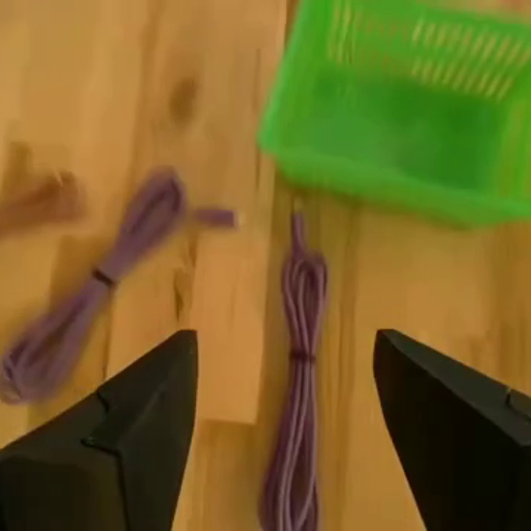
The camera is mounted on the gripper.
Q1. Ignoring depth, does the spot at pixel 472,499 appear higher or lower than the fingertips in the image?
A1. lower

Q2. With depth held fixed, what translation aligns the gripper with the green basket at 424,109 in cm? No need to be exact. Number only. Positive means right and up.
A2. [+10, +4]

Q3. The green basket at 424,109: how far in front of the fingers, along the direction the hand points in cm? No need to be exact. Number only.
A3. 22

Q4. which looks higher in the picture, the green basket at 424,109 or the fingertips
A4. the green basket at 424,109

